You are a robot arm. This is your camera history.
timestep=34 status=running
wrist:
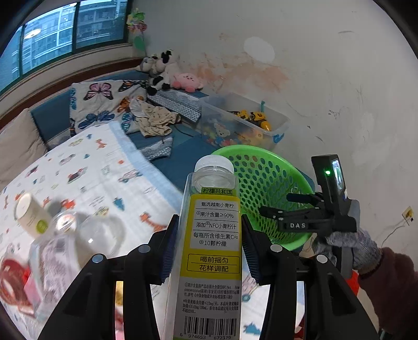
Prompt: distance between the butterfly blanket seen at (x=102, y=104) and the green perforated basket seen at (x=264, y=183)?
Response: ~104.9 cm

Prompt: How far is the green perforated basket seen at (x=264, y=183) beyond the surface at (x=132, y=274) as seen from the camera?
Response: ~38.8 cm

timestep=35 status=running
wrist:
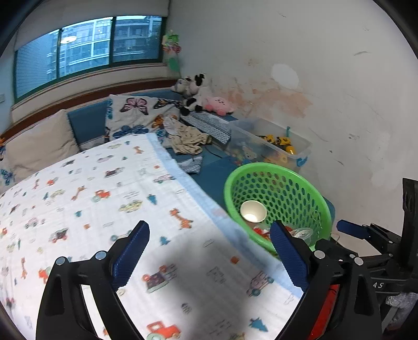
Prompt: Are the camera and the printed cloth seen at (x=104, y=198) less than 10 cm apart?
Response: No

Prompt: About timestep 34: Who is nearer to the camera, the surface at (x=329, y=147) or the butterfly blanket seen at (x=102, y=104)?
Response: The surface at (x=329, y=147)

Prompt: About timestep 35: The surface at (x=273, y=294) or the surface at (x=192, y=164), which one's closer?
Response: The surface at (x=273, y=294)

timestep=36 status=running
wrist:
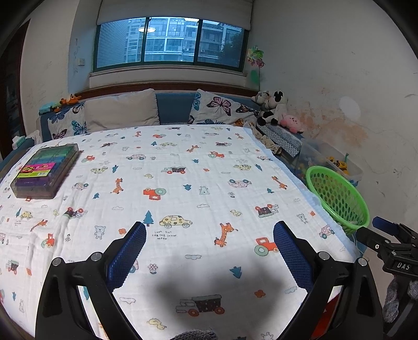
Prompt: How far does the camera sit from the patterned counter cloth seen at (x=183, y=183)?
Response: ~33.2 cm

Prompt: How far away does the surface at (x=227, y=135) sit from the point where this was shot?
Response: ~58.1 cm

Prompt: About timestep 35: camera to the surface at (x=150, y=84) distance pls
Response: ~131.3 cm

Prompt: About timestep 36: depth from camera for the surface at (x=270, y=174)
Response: ~40.1 cm

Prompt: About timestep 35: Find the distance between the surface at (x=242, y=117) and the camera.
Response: ~113.5 cm

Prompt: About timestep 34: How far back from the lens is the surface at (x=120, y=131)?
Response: ~39.7 cm

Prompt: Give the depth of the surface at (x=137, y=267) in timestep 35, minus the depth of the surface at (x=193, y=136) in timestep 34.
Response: -76.4 cm

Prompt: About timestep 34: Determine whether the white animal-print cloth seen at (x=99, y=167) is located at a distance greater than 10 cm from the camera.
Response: Yes

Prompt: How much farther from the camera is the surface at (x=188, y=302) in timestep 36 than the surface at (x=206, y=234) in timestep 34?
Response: 5.8 cm

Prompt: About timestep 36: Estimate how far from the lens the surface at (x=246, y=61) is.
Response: ~176.0 cm

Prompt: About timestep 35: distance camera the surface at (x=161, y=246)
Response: ~22.9 cm

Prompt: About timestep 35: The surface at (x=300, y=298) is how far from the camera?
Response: ~16.3 cm

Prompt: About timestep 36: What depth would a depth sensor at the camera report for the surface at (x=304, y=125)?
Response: ~115.3 cm

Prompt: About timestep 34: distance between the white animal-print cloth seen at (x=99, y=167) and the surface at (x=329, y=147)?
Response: ~100.5 cm

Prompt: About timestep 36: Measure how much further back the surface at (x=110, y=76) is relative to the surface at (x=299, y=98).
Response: ~23.0 cm

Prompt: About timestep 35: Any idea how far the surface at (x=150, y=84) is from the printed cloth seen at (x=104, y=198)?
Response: ~144.8 cm

